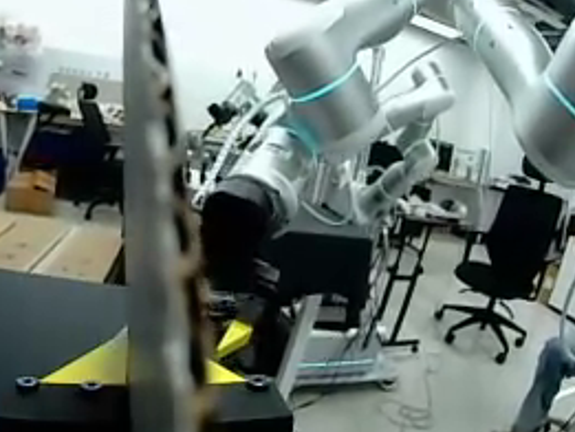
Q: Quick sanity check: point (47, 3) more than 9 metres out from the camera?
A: no
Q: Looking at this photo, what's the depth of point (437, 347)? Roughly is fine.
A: around 2.6 metres
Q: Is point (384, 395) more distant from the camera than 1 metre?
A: yes
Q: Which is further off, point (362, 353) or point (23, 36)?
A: point (23, 36)
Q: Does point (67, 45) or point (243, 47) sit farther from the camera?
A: point (243, 47)
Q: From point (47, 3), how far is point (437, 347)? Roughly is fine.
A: around 4.7 metres
